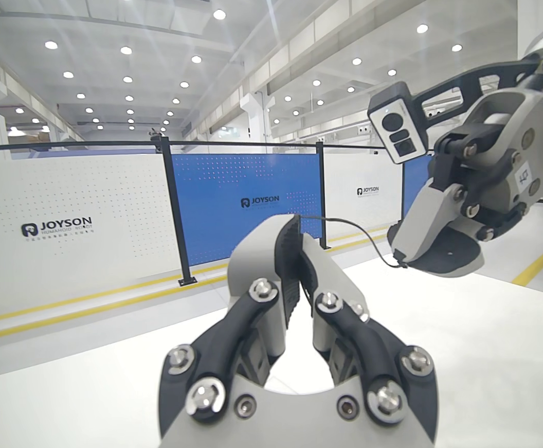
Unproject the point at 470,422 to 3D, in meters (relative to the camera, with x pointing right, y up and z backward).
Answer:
(0.205, -0.207, -0.213)

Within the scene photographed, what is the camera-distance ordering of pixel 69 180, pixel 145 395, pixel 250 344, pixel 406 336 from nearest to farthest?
pixel 250 344 → pixel 145 395 → pixel 406 336 → pixel 69 180

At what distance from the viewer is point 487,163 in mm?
125

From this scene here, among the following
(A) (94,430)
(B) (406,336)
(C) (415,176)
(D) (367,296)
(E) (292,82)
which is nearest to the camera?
(A) (94,430)

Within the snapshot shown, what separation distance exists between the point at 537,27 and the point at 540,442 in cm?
561.3

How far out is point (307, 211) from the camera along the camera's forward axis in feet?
8.36

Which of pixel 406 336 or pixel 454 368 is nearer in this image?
pixel 454 368

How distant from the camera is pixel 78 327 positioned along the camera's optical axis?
5.427 feet

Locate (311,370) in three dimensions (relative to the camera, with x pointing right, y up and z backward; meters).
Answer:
(0.053, -0.197, -0.315)

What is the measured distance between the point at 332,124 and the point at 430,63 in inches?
87.64

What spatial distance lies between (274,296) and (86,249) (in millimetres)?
2179

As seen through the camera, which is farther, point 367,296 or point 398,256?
point 367,296

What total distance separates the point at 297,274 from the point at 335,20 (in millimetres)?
6073

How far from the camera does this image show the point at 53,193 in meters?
1.69

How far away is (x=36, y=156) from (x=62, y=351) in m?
1.29

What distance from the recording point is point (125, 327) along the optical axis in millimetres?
1596

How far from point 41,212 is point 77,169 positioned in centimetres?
35.5

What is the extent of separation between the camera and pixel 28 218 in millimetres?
1644

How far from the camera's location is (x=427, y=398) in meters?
0.06

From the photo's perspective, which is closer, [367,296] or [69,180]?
[367,296]

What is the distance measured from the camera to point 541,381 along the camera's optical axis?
0.775 ft

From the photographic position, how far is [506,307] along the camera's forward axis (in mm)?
391

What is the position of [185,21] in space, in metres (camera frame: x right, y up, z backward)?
(-1.567, 3.658, -4.566)
